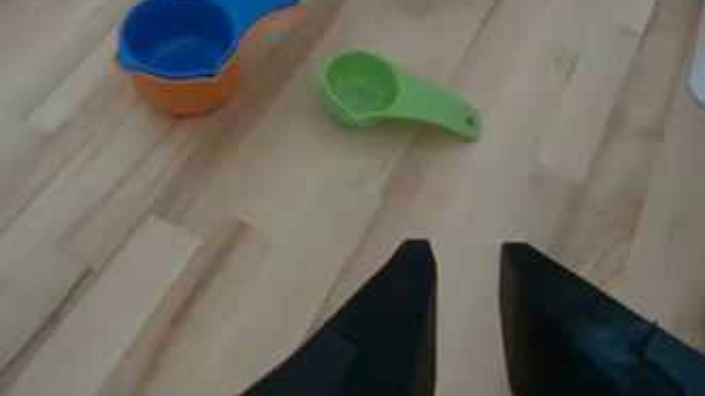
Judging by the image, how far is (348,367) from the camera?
65mm

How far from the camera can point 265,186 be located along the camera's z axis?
0.510 metres

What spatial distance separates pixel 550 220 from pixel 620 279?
6.8cm

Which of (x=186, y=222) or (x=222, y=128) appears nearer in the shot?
(x=186, y=222)

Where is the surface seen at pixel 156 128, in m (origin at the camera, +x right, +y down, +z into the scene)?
(-0.144, -0.052, 0.524)

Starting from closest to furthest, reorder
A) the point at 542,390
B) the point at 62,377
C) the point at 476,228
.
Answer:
the point at 542,390 → the point at 62,377 → the point at 476,228

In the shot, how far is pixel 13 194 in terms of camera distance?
48.9cm

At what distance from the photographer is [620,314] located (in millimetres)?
78

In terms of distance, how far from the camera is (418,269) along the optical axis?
9.2cm

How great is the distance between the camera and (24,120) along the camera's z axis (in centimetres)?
51.6

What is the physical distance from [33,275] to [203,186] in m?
0.122

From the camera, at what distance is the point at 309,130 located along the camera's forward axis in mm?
536

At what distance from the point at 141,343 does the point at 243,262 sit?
8.1cm

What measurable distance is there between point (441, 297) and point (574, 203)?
0.447 ft

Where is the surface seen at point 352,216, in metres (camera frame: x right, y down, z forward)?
(0.001, 0.013, 0.505)

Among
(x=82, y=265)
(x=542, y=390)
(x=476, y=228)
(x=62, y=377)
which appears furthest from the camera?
(x=476, y=228)

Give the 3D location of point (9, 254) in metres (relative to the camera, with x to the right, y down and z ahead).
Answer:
(-0.221, 0.036, 0.470)

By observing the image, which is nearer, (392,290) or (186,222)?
(392,290)

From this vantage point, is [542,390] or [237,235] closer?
[542,390]

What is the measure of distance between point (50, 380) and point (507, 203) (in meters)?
0.330

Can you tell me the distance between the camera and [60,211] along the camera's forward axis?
0.487 meters

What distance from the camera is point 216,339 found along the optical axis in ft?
1.497

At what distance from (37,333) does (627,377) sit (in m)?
0.447
